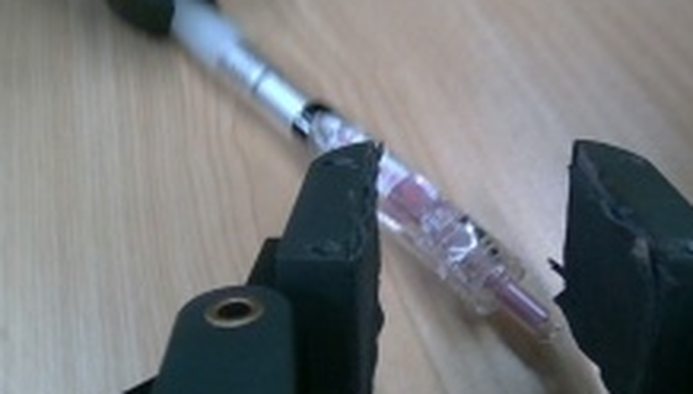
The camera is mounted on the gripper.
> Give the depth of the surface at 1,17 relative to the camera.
20.3 centimeters
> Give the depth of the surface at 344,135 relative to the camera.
14.3 centimeters
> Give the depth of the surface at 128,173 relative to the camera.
15.8 centimeters
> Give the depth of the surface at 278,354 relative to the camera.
6.3 centimeters
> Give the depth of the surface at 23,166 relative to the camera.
16.6 centimeters
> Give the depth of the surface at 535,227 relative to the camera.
12.9 centimeters
